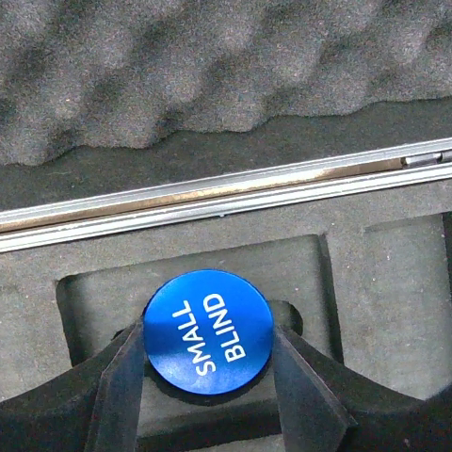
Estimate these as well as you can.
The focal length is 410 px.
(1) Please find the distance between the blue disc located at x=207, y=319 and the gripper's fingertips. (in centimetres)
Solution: 0.6cm
